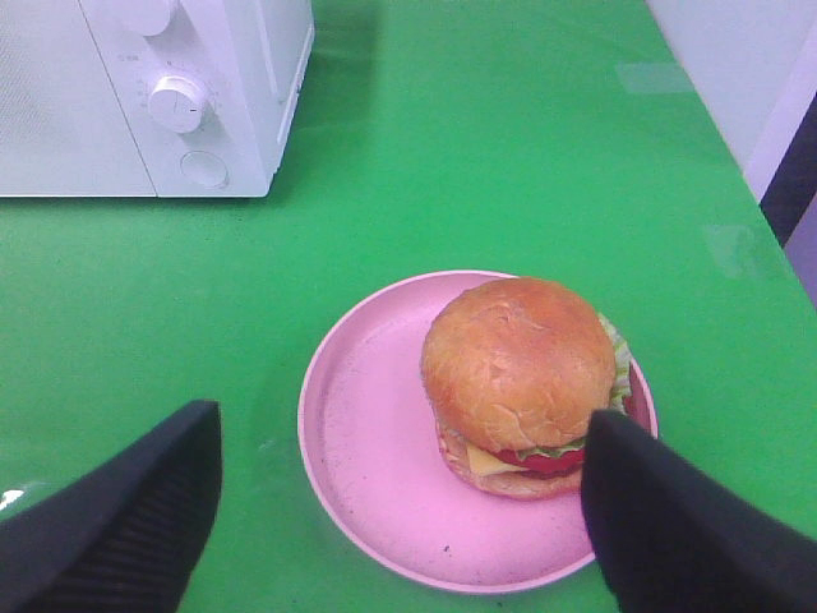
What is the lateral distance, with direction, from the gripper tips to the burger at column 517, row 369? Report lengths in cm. Right 5.6 centimetres.
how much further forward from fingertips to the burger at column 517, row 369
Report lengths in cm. 17.0 centimetres.
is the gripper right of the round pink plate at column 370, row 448 Yes.
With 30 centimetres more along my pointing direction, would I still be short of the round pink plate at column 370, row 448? No.
